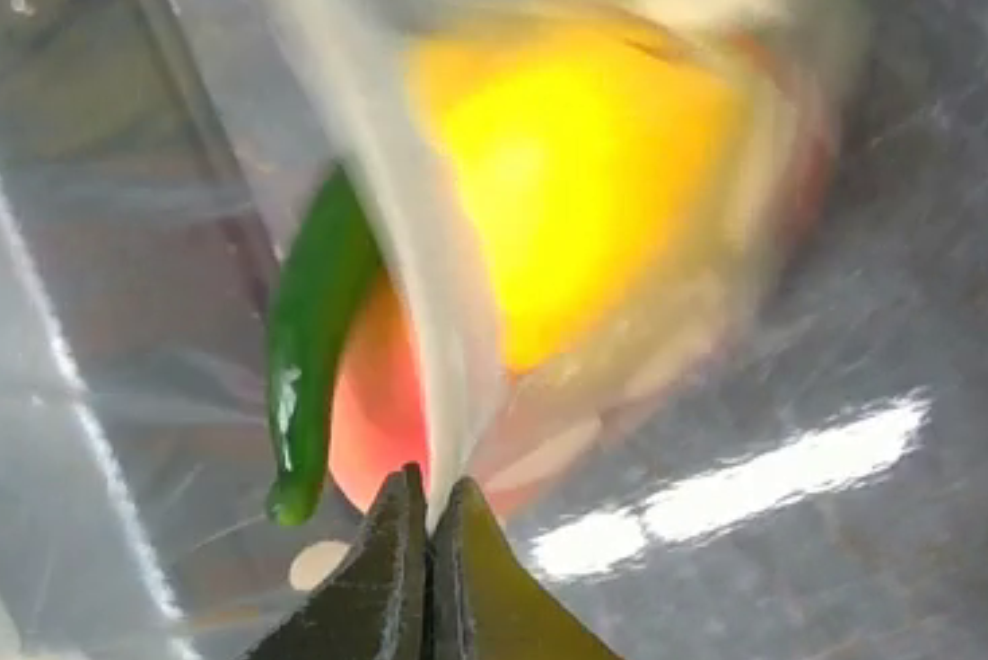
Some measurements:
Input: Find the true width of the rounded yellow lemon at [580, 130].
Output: roughly 6.2cm
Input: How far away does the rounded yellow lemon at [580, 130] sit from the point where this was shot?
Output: roughly 21.7cm
